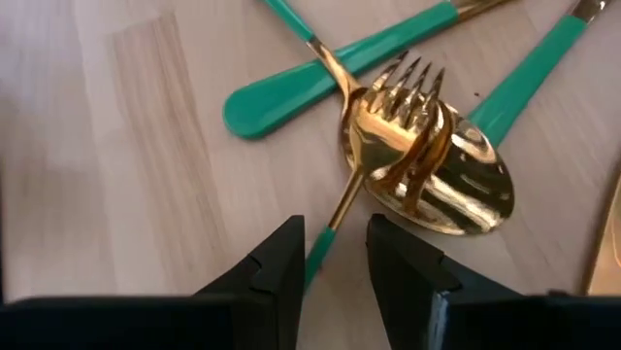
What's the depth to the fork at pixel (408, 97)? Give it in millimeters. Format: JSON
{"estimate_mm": 109}
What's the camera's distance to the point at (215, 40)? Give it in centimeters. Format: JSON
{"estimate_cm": 13.9}
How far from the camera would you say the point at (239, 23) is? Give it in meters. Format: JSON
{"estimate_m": 0.140}
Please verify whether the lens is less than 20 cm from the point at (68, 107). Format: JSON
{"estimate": true}
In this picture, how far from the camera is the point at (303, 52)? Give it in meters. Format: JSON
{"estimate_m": 0.134}
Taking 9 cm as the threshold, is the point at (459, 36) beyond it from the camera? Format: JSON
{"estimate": true}
